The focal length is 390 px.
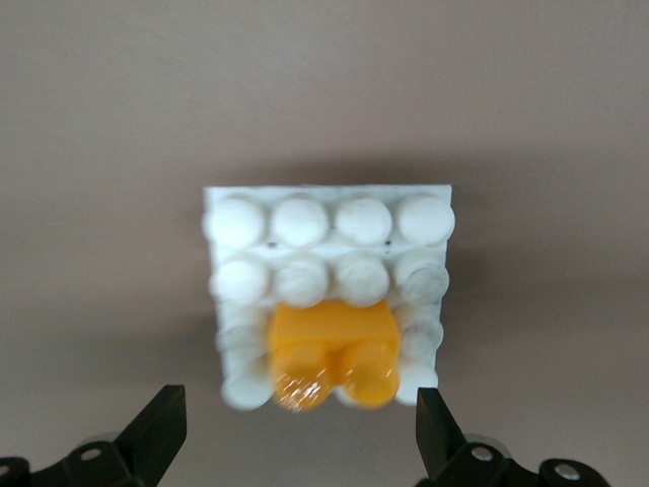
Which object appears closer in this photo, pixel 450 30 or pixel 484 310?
pixel 450 30

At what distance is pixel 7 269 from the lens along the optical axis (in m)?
0.218

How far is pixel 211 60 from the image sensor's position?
0.188 metres

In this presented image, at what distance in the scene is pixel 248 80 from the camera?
0.630 feet

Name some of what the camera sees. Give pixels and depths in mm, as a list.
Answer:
- yellow block (331, 339): 189 mm

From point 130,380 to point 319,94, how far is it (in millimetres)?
205

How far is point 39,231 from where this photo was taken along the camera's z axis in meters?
0.212

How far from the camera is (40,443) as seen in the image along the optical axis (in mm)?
256

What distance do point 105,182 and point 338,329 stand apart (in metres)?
0.143

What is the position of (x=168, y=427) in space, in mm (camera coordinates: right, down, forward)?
(-55, 62, 134)

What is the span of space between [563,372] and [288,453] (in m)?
0.190

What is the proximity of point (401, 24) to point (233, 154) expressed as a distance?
103 millimetres

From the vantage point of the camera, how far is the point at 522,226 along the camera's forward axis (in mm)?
221

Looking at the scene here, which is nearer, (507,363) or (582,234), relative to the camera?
(582,234)

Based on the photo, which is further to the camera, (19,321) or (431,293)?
(19,321)

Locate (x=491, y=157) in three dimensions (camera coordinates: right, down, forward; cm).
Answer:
(8.7, -4.8, 20.8)

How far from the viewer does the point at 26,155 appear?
199mm

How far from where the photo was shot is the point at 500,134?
8.06 inches
